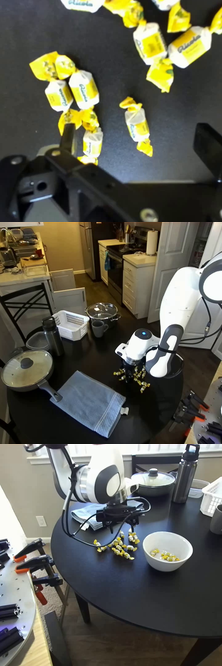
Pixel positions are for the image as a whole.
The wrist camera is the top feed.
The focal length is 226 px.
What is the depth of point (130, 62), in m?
0.158
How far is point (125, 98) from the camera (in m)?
0.173
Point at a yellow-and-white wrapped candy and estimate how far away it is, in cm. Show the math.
Location: (137, 126)
Opposite edges: (128, 130), (147, 123)
Span in the image = sqrt((147 - 128)**2 + (130 - 123)**2) = 20 px
Real span ~ 1.5 cm
Distance = focal length * real span / span in the image = 226 * 1.5 / 20 = 16.9 cm
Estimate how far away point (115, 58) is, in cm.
15.8
